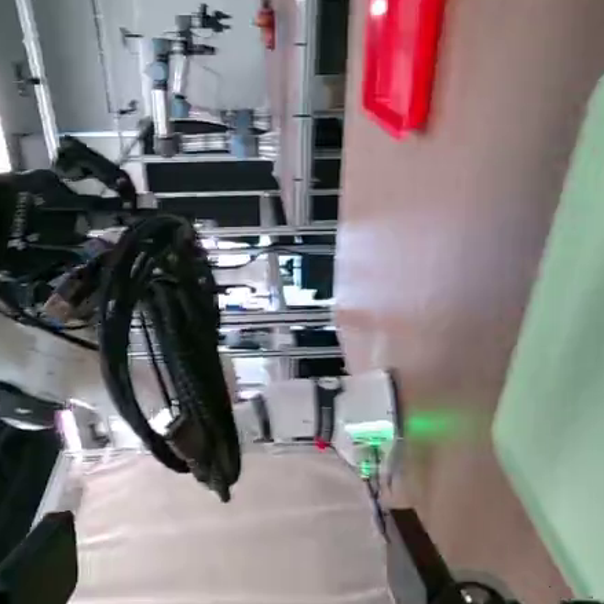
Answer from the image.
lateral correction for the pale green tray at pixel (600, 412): Right
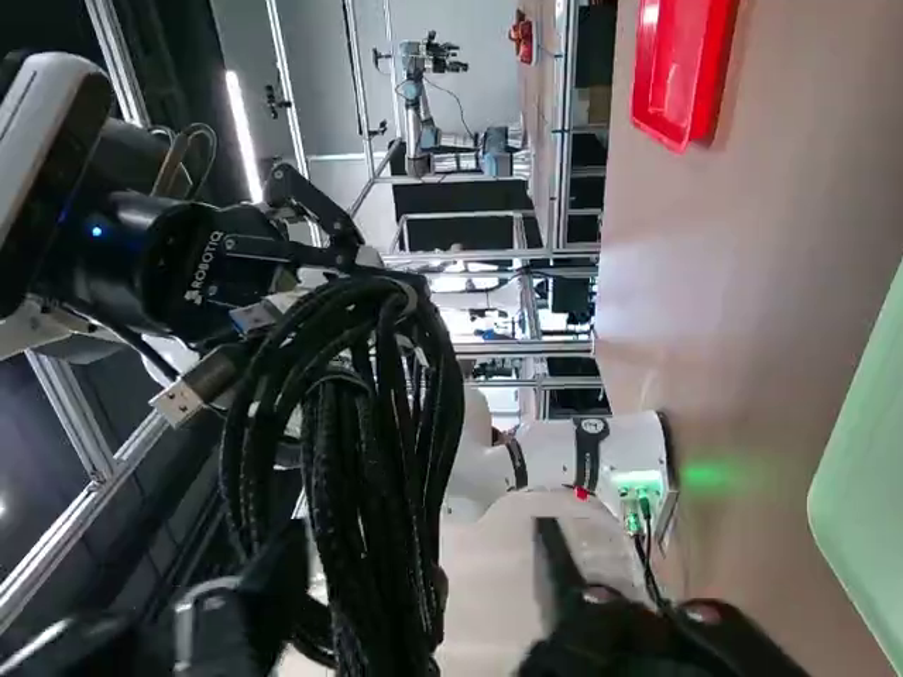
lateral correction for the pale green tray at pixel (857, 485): Right
